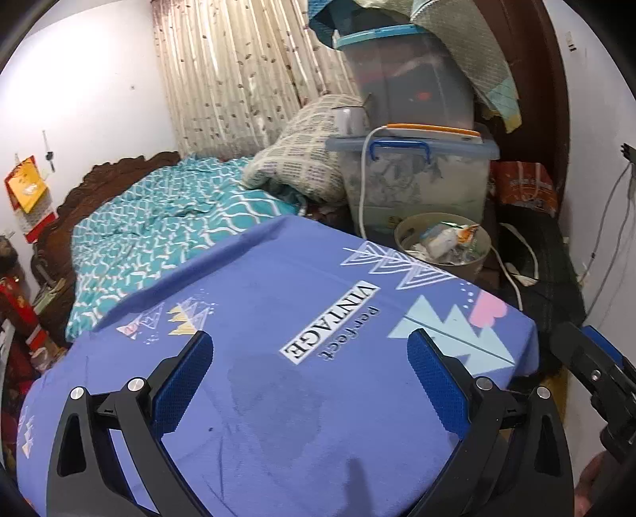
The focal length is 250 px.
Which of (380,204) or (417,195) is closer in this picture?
(417,195)

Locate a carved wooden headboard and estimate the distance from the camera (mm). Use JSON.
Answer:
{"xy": [115, 175], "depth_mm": 1501}

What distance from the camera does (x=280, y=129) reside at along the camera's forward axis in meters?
1.405

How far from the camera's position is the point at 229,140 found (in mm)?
1645

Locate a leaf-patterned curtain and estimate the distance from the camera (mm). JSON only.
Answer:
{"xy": [239, 75], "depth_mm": 1226}

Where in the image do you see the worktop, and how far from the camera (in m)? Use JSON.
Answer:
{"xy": [278, 317], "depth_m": 0.361}

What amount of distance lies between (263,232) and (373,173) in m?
0.326

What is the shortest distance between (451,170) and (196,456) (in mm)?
690

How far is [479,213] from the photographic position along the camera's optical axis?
517 mm

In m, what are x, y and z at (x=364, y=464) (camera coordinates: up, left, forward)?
(-0.182, -0.049, 0.167)

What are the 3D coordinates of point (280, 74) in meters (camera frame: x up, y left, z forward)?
(1.143, 0.186, 1.112)

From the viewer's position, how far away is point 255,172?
30.51 inches

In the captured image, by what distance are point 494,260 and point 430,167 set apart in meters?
0.406

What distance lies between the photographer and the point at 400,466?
155 millimetres

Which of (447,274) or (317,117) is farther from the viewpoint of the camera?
(317,117)

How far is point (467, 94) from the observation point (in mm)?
380

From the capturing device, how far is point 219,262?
55.6 centimetres

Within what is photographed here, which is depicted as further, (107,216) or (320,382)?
(107,216)

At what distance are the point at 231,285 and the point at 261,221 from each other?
326 millimetres

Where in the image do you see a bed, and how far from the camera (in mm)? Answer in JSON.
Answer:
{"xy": [166, 222], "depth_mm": 1042}

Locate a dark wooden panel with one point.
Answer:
(544,79)

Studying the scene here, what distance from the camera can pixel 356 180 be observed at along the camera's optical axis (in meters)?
0.654
